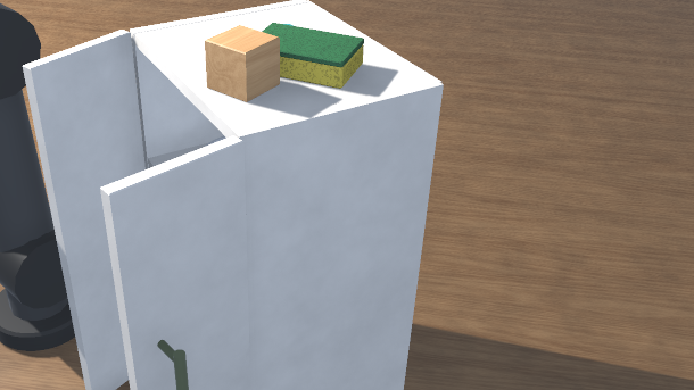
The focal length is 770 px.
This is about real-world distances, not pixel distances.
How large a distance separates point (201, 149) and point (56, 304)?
591mm

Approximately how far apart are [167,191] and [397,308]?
1.238ft

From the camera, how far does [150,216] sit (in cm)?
61.0

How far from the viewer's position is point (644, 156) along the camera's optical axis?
165.2 centimetres

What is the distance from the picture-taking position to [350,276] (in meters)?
0.825

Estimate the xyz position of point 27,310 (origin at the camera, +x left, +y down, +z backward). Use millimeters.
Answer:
(456, 166, -1085)

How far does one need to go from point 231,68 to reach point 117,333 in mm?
468

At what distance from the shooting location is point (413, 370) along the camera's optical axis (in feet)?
3.628

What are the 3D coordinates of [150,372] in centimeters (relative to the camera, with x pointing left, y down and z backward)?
(17.7, 16.1, -69.1)

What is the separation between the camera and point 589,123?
1765 millimetres

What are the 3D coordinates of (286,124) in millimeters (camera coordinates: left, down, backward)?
(53, -62, -674)

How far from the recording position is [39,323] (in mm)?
1091

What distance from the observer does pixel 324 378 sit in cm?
89.0

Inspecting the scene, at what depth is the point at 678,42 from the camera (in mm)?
2198

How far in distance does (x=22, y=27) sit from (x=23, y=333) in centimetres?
44.6

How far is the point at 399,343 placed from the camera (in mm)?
939

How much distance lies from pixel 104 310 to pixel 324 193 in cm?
39.0
